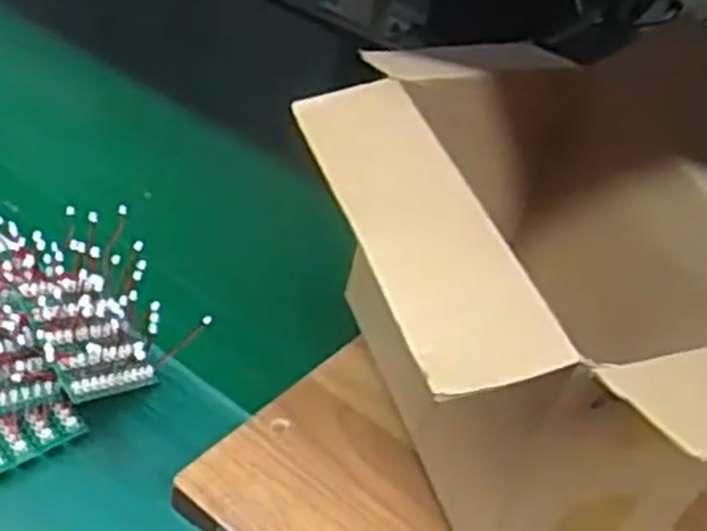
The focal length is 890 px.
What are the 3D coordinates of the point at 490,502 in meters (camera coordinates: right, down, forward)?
(0.071, 0.125, 0.470)

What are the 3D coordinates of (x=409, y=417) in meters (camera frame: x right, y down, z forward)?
(0.034, 0.096, 0.558)

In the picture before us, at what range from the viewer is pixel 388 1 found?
3.414ft

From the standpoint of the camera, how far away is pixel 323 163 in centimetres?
48.2

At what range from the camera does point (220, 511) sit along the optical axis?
19.44 inches

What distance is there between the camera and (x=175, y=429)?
57.1cm

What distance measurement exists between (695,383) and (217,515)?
26.0cm

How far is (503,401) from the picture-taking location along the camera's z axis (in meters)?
0.435

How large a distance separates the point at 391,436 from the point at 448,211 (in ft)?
0.568

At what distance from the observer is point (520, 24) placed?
1038 mm

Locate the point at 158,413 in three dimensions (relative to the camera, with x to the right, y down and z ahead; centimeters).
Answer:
(-13.1, 9.9, 57.9)

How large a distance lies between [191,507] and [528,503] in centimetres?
19.1

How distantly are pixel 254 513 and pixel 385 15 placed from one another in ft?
2.268

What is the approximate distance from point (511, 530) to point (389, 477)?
0.089 m

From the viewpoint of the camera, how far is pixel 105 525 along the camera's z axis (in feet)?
1.631

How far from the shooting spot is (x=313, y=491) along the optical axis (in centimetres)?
51.7

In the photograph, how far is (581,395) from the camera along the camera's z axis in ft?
1.297
